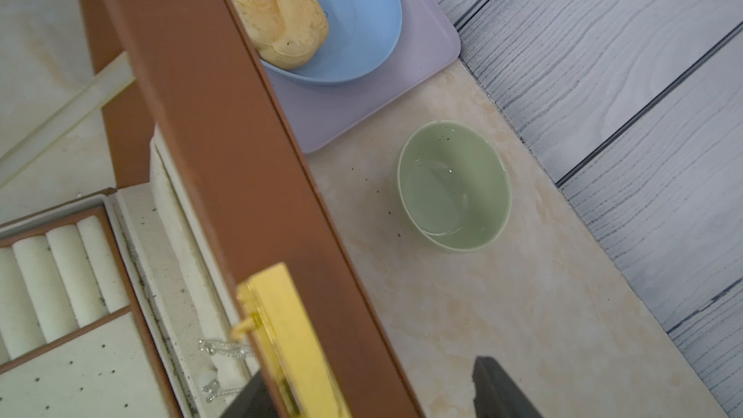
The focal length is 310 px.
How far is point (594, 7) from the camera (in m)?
0.297
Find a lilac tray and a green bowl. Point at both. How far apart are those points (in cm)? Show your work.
Lilac tray: at (323, 110), depth ≈ 30.7 cm
Green bowl: at (453, 182), depth ≈ 32.2 cm
Difference across the image ≈ 14.7 cm
Depth difference = 32.2 - 30.7 = 1.5 cm
Total distance = √(difference across the image² + depth difference²) = √(14.7² + 1.5²) = 14.8 cm
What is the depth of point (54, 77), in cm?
24.5
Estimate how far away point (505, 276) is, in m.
0.337
